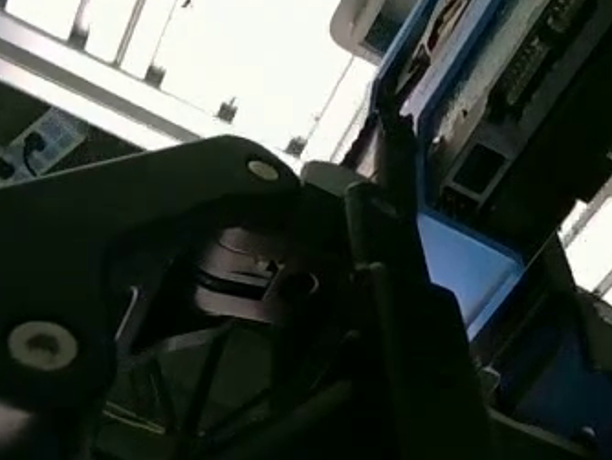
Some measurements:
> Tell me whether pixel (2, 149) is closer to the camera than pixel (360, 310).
nope
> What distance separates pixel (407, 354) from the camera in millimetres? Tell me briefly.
The estimated depth of pixel (407, 354) from the camera is 81 mm.
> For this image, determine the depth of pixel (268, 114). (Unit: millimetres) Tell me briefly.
The depth of pixel (268, 114) is 388 mm.
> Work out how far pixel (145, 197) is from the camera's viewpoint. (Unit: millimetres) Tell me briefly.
From where the picture was taken, pixel (145, 197) is about 94 mm away.
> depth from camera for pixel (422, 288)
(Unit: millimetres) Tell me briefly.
In camera coordinates, pixel (422, 288) has a depth of 93 mm.
